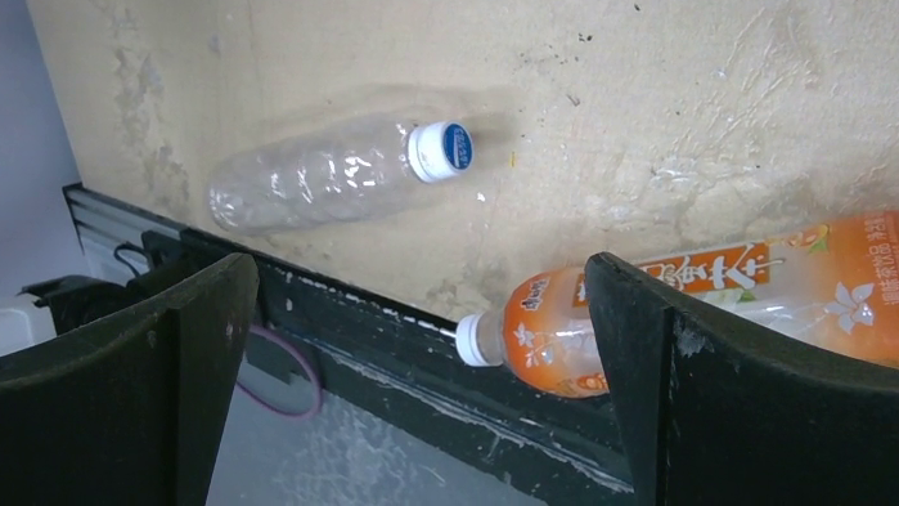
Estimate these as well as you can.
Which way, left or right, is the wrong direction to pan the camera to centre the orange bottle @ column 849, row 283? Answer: left
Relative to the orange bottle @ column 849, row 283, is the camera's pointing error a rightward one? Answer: no
